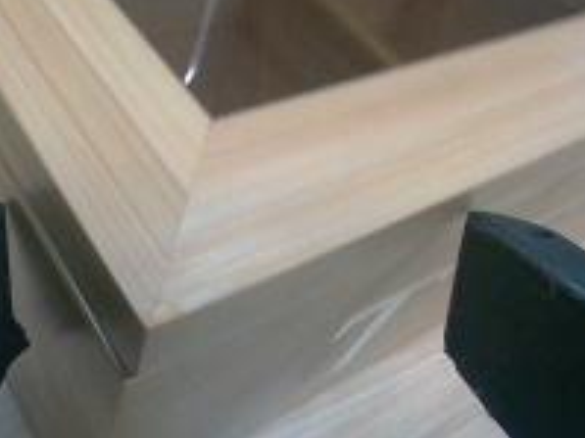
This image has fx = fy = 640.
Measured from the camera, is the spot at pixel (324, 360) farther than the spot at pixel (101, 16)? Answer yes or no. Answer: yes
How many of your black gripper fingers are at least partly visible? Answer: Two of your black gripper fingers are partly visible.
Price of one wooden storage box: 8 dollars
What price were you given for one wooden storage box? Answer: The price given for one wooden storage box is 8 dollars.
distance from camera to the box at (316, 157)? Answer: 4 inches
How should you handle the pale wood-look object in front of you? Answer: Grip it gently and evenly so you don't scratch its surface or strain the corner joint.
What is the direct line distance between the box at (316, 157) and the spot at pixel (371, 330)? Answer: 2 inches
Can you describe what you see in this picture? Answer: A close, slightly blurry view shows the corner of a pale wood-grained frame or box with a dark brown area inside its rim, and black gripper fingers at the left and right edges.
